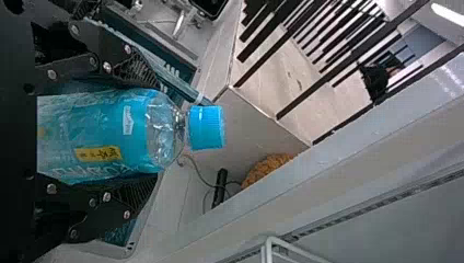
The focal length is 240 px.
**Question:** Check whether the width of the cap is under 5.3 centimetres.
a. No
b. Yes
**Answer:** b

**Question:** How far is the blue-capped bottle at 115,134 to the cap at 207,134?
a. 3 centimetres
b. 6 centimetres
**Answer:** b

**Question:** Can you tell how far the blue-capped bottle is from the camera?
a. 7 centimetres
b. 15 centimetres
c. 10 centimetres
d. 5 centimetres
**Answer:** b

